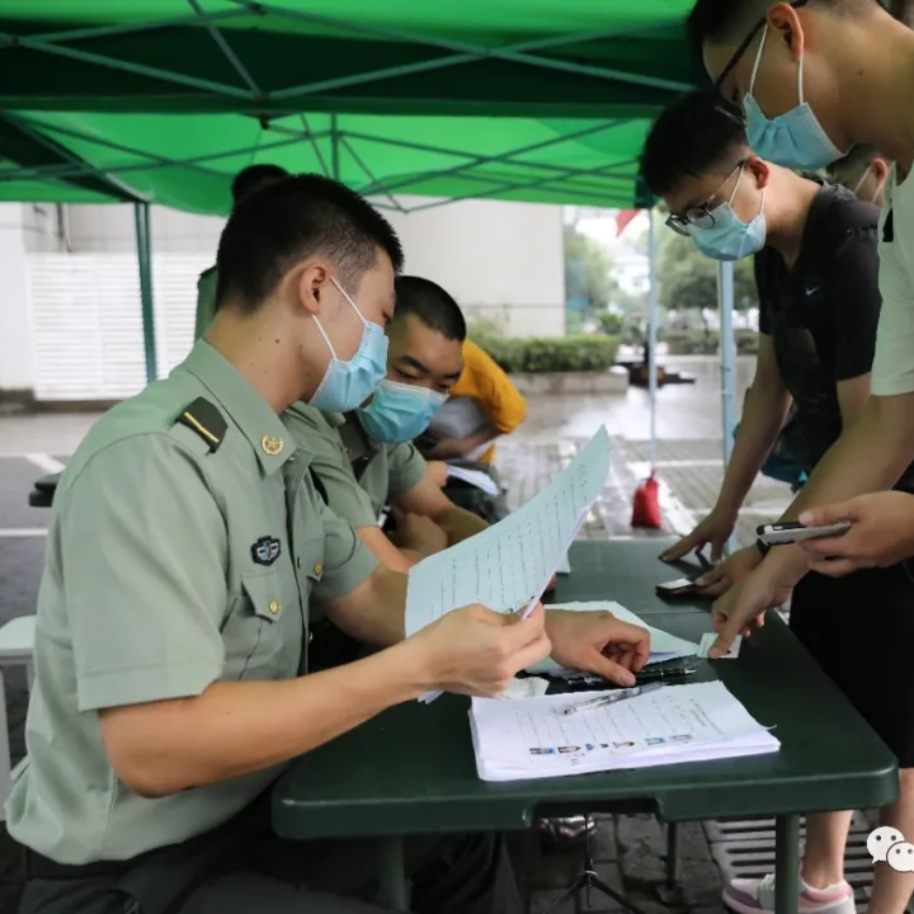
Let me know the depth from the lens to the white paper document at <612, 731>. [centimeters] Around 136 centimeters
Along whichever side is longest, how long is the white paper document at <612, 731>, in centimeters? Around 29 centimeters
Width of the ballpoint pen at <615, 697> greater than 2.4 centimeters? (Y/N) N
